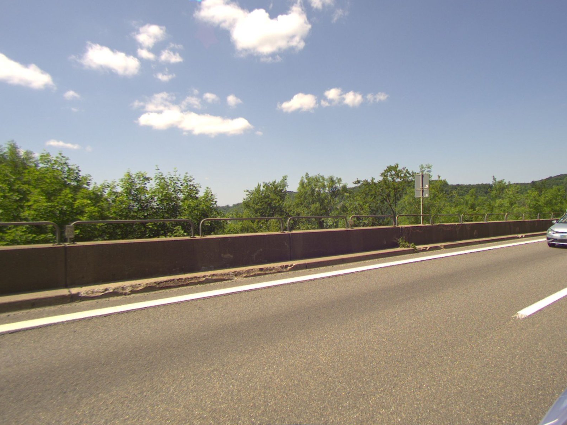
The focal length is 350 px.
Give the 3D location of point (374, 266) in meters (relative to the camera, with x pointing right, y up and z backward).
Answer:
(2.36, -1.33, -9.01)

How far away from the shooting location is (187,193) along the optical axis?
14.1 meters

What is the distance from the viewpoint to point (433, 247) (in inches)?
488

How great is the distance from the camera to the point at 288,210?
22794 millimetres

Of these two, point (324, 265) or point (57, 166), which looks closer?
point (324, 265)

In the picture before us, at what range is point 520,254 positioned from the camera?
11311 mm

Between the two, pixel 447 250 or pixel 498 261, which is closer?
pixel 498 261

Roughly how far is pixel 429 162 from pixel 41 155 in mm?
20572

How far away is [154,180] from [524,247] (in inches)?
589

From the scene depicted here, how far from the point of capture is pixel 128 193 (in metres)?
13.3

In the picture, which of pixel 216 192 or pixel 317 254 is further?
pixel 216 192

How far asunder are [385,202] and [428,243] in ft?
59.2

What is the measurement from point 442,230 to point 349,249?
18.1 feet

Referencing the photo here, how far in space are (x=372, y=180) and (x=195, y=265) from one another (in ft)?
79.6

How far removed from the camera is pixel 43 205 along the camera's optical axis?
12.1 m

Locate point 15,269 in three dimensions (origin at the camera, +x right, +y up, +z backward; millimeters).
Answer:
(-4320, -884, -5891)

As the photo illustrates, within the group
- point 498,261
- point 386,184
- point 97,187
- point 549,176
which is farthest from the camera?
point 549,176

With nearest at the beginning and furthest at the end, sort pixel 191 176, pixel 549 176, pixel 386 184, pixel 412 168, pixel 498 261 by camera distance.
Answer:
pixel 498 261 → pixel 191 176 → pixel 386 184 → pixel 412 168 → pixel 549 176

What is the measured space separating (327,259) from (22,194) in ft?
36.9

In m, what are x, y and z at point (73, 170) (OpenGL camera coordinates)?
(-7.68, 1.48, -13.25)

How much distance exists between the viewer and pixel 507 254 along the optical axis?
1131 cm

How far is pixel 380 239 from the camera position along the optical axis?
11600 mm

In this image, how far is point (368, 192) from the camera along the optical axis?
97.9ft
